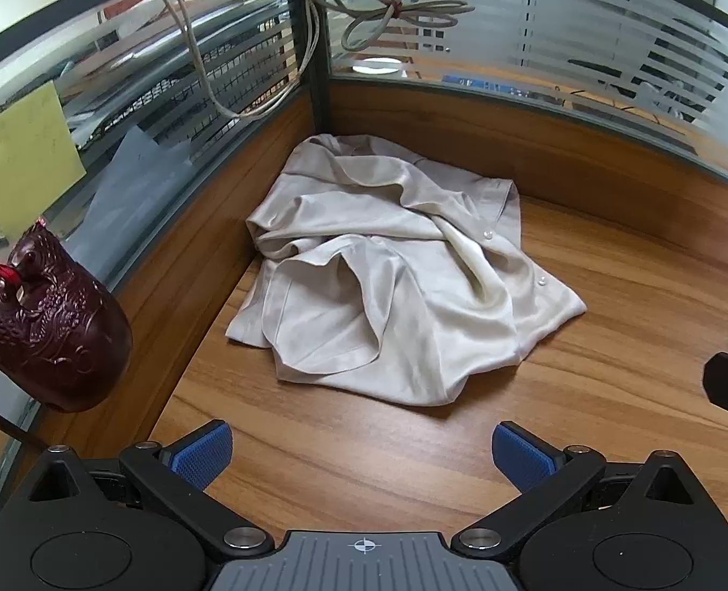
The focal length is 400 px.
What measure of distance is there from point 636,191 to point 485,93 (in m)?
0.22

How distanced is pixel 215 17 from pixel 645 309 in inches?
20.86

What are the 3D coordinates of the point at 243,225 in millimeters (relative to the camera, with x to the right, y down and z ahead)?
(-127, -74, 405)

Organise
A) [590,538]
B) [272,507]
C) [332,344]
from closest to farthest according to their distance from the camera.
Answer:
1. [590,538]
2. [272,507]
3. [332,344]

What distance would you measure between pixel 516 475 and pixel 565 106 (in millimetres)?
428

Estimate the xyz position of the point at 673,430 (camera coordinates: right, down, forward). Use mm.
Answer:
(296, 124, 279)

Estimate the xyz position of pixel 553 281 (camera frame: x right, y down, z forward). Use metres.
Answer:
(0.197, -0.017, 0.384)

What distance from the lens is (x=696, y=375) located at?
0.31 m

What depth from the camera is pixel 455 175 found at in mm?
488

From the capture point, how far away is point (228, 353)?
36.2 centimetres

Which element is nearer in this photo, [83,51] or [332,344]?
[83,51]

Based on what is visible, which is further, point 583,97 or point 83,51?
point 583,97

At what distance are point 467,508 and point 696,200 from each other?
457 mm

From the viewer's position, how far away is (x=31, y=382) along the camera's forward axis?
151mm

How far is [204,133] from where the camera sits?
325 mm

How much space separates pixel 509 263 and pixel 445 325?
10.9 centimetres

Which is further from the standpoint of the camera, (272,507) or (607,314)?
(607,314)

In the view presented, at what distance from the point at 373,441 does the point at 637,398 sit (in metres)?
0.25

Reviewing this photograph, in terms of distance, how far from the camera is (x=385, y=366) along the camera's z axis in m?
0.34

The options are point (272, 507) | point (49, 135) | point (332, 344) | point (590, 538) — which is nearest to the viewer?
point (590, 538)

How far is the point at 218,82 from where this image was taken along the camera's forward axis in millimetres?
319

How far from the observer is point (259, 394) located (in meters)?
0.34

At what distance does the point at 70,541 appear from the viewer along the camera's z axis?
4.4cm
